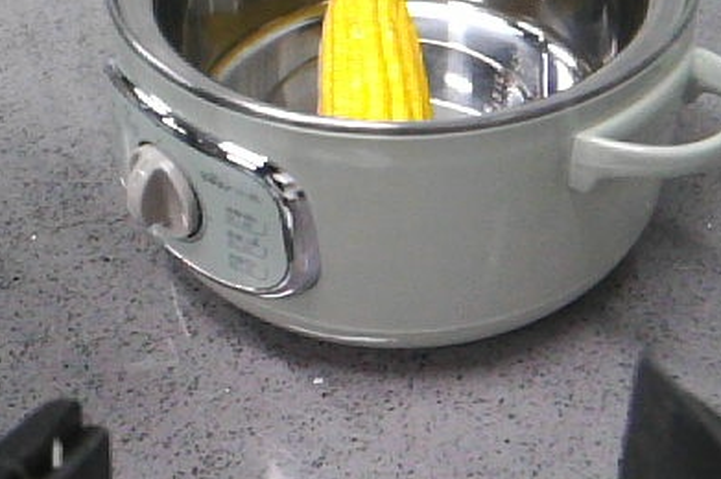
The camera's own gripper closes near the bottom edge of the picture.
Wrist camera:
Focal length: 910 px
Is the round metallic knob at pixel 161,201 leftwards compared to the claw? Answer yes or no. yes
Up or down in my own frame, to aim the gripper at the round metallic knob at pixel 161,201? down
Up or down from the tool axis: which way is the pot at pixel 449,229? down
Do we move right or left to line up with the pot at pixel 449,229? right
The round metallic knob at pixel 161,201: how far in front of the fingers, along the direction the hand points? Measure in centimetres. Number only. 22.5
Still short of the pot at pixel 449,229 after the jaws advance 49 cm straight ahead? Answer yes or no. no
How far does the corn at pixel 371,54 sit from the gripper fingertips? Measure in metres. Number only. 0.286
